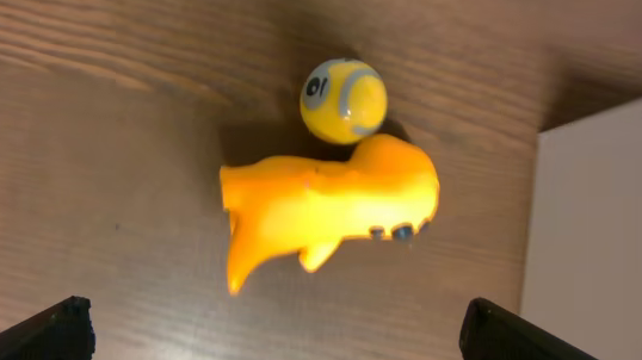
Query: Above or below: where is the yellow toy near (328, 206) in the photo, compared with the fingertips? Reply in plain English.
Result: The yellow toy near (328, 206) appears above the fingertips in the photo.
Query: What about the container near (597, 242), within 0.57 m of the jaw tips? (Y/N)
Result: Y
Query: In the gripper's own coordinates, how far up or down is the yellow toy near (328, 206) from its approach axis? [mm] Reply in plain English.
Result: The gripper's vertical error to the yellow toy near (328, 206), expressed in its own frame, is 37 mm down.
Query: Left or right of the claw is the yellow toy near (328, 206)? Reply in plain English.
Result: From the hand's current position, the yellow toy near (328, 206) is to the right.
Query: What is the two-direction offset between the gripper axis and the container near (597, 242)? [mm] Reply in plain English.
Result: The alignment correction needed for the container near (597, 242) in the gripper frame is 196 mm right and 61 mm down.
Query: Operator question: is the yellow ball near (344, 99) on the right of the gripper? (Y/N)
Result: Y
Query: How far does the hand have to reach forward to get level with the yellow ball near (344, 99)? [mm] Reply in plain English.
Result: The forward distance from the fingertips along the gripper's axis to the yellow ball near (344, 99) is 166 mm.
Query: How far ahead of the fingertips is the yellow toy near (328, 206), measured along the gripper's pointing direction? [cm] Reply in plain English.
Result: The axial distance from the jaws to the yellow toy near (328, 206) is 12.2 cm.
